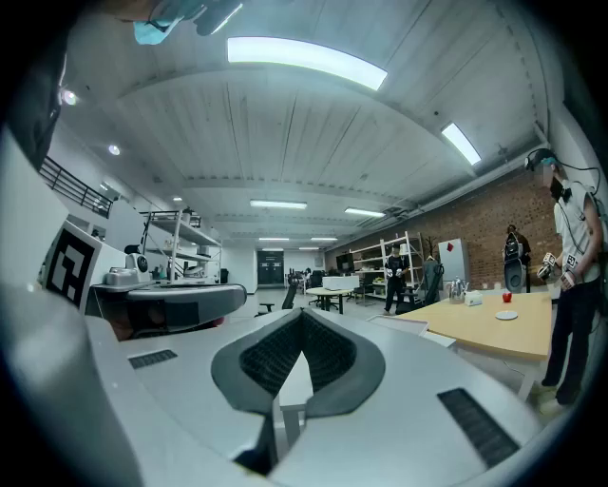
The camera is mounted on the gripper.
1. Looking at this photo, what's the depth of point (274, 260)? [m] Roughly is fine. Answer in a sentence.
The camera is 6.6 m from point (274, 260).
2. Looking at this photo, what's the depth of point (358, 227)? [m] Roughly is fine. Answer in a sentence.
The camera is 5.4 m from point (358, 227).
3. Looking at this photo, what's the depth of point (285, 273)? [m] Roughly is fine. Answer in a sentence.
The camera is 6.6 m from point (285, 273).
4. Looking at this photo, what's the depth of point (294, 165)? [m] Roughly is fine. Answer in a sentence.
The camera is 2.3 m from point (294, 165).
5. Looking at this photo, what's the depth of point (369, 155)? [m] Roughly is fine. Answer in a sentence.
The camera is 2.0 m from point (369, 155).
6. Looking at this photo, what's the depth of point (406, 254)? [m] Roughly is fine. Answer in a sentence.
The camera is 3.4 m from point (406, 254).
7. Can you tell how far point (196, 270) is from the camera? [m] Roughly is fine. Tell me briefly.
Looks like 2.5 m.
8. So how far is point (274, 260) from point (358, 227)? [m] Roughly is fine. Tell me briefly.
Looks like 4.0 m.
